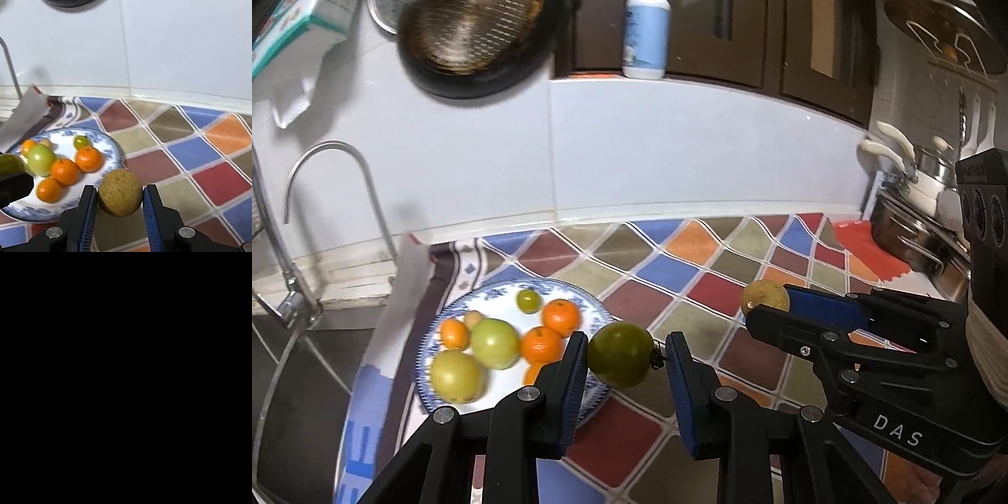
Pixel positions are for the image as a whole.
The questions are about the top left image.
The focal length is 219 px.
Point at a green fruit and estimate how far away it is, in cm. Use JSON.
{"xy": [6, 165], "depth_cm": 14.0}
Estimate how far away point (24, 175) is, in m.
0.13
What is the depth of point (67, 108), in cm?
49.0
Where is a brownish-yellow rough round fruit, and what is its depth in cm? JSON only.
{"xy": [119, 192], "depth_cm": 11.1}
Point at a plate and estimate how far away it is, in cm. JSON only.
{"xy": [113, 149], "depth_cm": 35.0}
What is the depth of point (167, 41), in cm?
34.7
